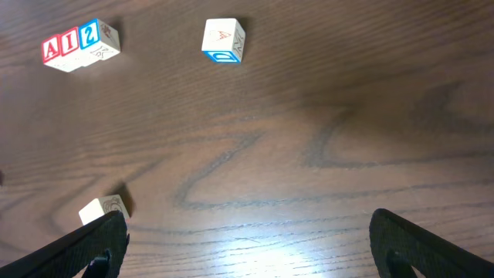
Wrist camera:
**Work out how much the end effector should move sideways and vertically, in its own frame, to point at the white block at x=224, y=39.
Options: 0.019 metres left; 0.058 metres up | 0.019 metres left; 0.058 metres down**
0.019 metres left; 0.058 metres up

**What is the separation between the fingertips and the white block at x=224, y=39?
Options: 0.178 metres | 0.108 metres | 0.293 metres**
0.178 metres

